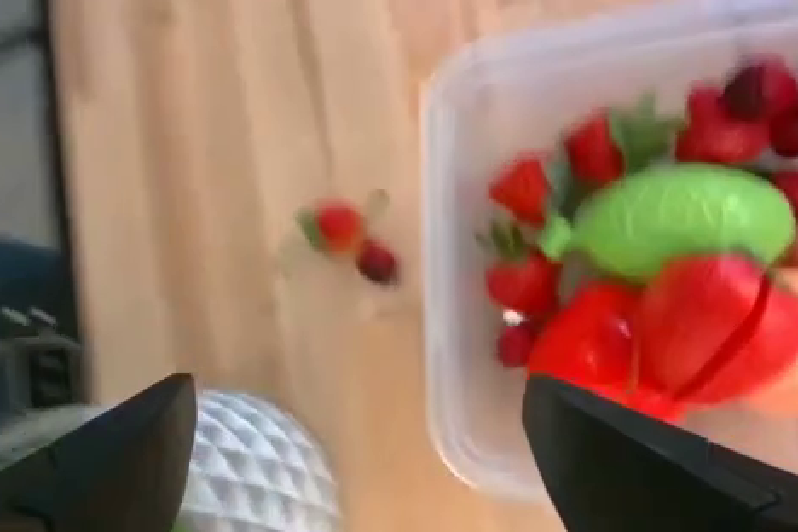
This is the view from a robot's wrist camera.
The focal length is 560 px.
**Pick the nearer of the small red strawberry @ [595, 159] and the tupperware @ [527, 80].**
The small red strawberry

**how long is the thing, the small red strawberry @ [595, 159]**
1.1 inches

